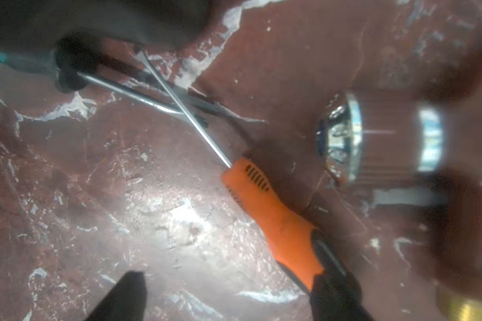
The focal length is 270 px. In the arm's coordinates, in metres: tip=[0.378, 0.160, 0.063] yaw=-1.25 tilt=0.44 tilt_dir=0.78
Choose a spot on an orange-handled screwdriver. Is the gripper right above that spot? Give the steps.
Orange-handled screwdriver: pixel (305, 257)
Where the gripper would land: (248, 225)
Gap right in the picture ≈ 0.028 m
Gap up in the picture ≈ 0.004 m
Picture right, in the arm's axes = (cos(yaw), sin(yaw)) = (cos(-1.25), sin(-1.25)) = (0.315, -0.949)
Picture up, in the arm's axes = (-sin(yaw), cos(yaw)) = (0.949, 0.315)
Move = gap right × picture right + gap up × picture up = 0.028 × (0.315, -0.949) + 0.004 × (0.949, 0.315) = (0.013, -0.025) m
Goal = tip + move = (0.378, 0.160) + (0.013, -0.025) = (0.391, 0.135) m
Length of the move = √(0.013² + (-0.025)²) = 0.028 m
Lined up (within 0.02 m)? 0.028 ≥ 0.02, so no
